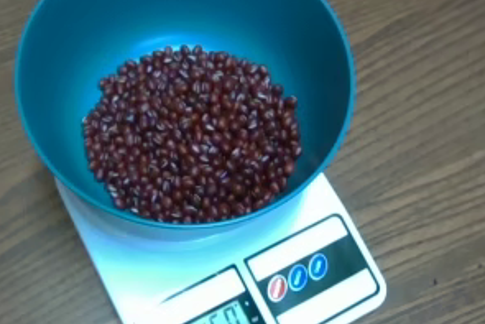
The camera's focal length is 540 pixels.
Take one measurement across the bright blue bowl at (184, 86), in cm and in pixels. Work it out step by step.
Physical size ≈ 16.9 cm
Edges: (15, 87), (354, 87)
Size in pixels = 354 - 15 = 339 px
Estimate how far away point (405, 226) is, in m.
0.36
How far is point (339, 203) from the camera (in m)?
0.34
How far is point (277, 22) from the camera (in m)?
0.31
